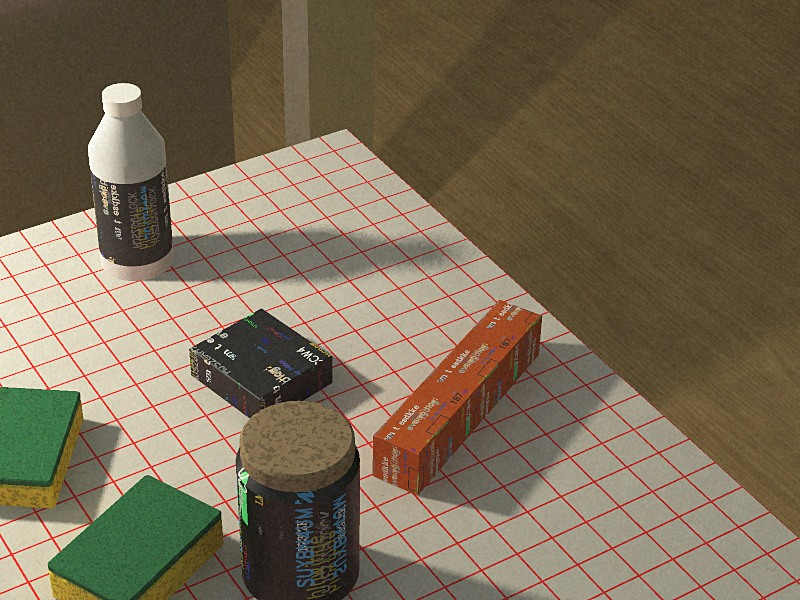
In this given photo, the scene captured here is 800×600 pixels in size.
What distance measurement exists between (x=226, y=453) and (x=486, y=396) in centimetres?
19.6

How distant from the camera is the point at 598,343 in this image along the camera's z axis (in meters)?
2.82

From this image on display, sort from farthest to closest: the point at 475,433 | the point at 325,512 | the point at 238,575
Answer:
the point at 475,433 → the point at 238,575 → the point at 325,512

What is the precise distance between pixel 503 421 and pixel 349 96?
5.191ft

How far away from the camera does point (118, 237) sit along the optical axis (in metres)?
1.37

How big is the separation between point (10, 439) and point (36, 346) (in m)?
0.14

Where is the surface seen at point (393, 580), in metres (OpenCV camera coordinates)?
(-0.004, 0.188, 1.138)

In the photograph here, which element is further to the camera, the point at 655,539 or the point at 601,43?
the point at 601,43

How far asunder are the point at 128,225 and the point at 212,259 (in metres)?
0.09

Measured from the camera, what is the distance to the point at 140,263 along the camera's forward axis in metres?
1.38

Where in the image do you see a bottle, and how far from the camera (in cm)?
(130, 189), 133.9 cm

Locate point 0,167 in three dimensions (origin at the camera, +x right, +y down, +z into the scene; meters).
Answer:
(-0.406, -0.135, 1.720)

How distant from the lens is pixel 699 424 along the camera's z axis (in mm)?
2668

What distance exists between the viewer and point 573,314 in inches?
113.53

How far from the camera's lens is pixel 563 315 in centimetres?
288.1

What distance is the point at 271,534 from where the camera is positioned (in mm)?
1066

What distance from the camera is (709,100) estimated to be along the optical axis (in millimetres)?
3449

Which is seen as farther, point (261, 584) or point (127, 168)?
point (127, 168)
